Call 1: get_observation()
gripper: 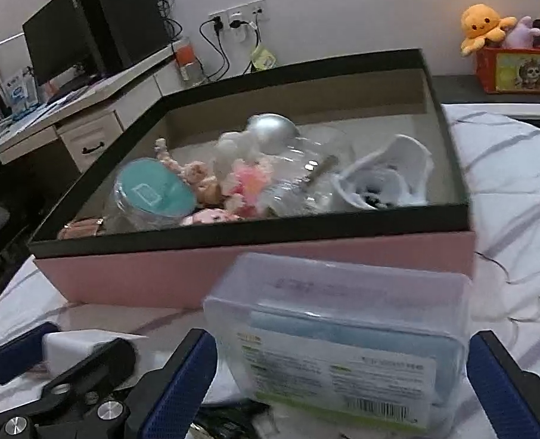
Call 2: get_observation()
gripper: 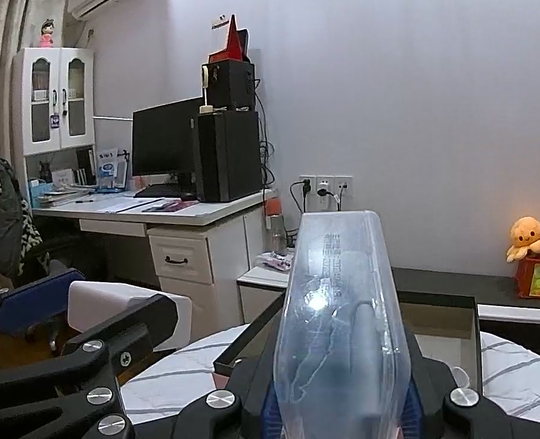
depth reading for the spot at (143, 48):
1926 mm
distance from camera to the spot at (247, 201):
1469 mm
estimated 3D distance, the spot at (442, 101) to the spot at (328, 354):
1402 mm
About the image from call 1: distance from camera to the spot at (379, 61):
293 mm
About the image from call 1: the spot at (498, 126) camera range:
245 mm
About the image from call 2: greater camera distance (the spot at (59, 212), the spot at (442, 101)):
the spot at (59, 212)
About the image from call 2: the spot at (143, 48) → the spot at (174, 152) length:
780 mm
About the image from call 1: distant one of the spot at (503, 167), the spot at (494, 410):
the spot at (503, 167)
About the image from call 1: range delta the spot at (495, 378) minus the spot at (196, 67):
-1224 mm
